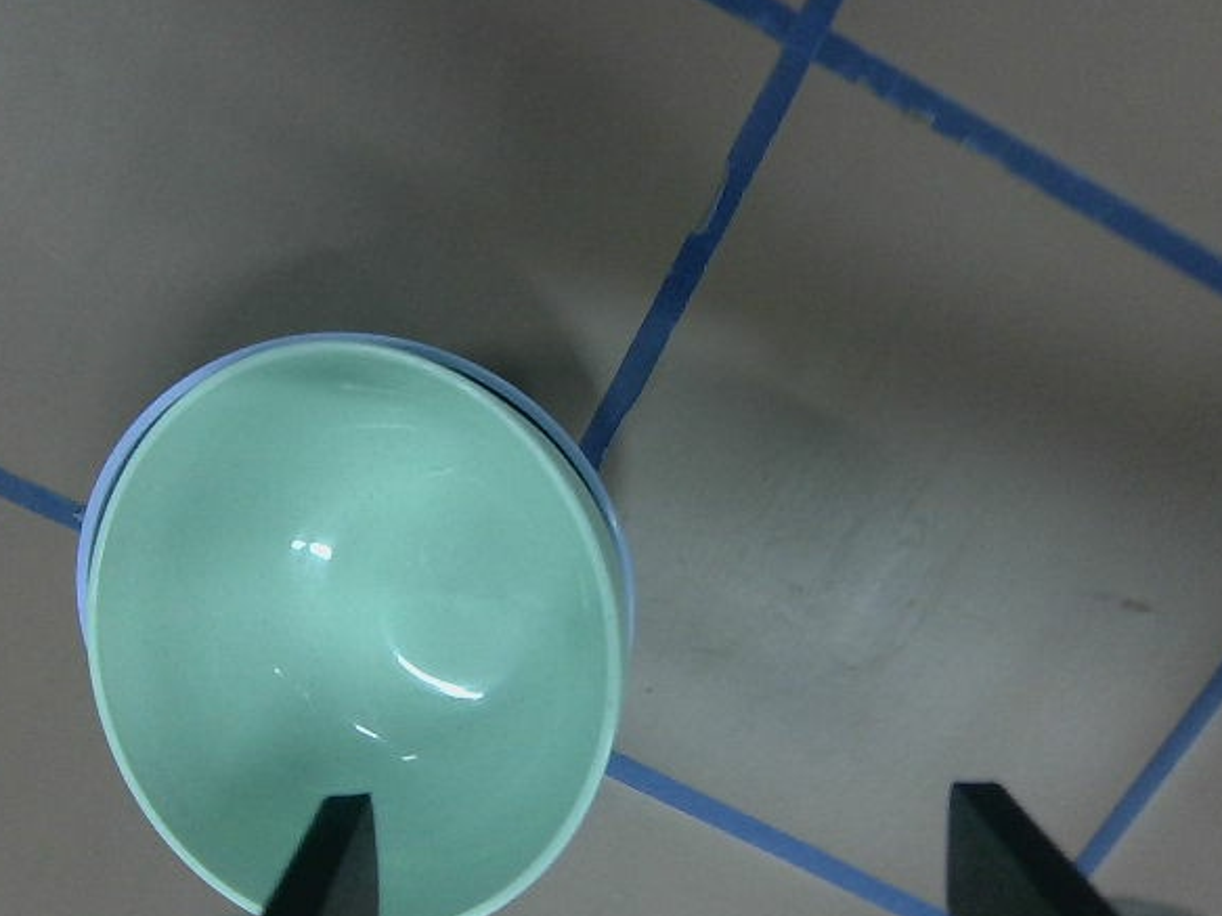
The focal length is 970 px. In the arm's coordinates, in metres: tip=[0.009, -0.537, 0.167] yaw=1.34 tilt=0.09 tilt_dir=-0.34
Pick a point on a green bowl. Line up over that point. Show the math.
Green bowl: at (353, 566)
Going straight down, the gripper lands at: (624, 528)
Gap right in the image ≈ -0.091 m
Gap up in the image ≈ -0.009 m
Image right, in the arm's axes = (cos(yaw), sin(yaw)) = (cos(1.34), sin(1.34)) = (0.229, 0.973)
Image up, in the arm's axes = (-sin(yaw), cos(yaw)) = (-0.973, 0.229)
Move = gap right × image right + gap up × image up = -0.091 × (0.229, 0.973) + (-0.009) × (-0.973, 0.229) = (-0.012, -0.091) m
Goal = tip + move = (0.009, -0.537) + (-0.012, -0.091) = (-0.003, -0.628) m
Length of the move = √((-0.012)² + (-0.091)²) = 0.092 m
Lined up to begin with (within 0.02 m)? 0.092 ≥ 0.02, so no
